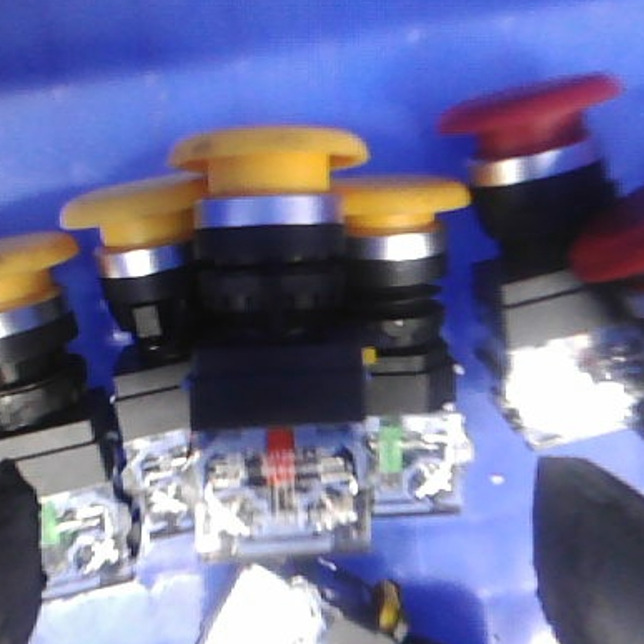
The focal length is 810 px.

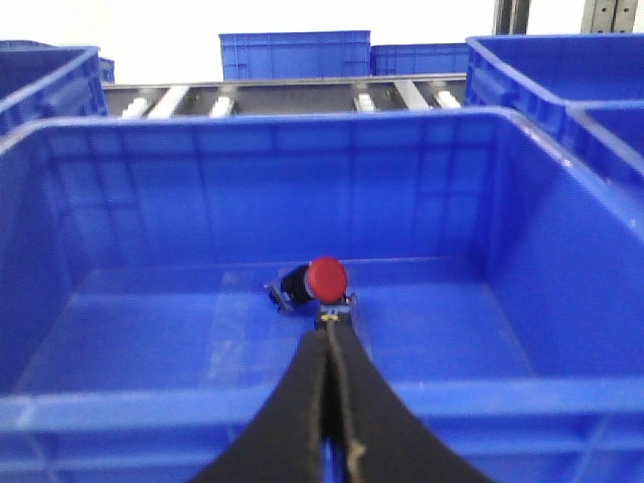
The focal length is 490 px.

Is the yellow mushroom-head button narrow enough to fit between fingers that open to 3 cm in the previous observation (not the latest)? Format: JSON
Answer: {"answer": true}
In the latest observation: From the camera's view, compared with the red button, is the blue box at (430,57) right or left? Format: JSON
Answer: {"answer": "right"}
